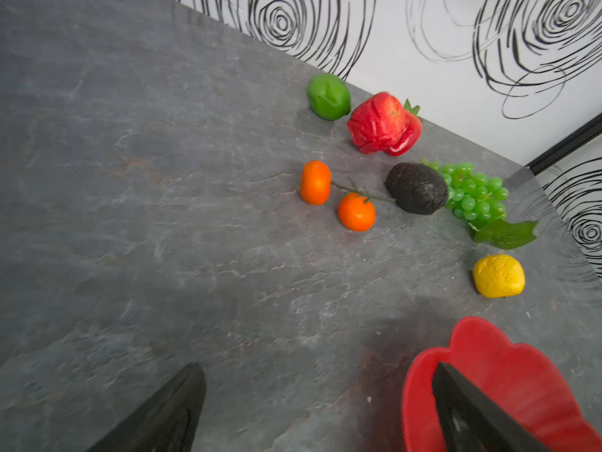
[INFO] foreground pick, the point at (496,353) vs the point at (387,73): the point at (496,353)
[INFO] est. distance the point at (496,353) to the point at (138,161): 36.8 centimeters
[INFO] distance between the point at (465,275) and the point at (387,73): 39.3 centimeters
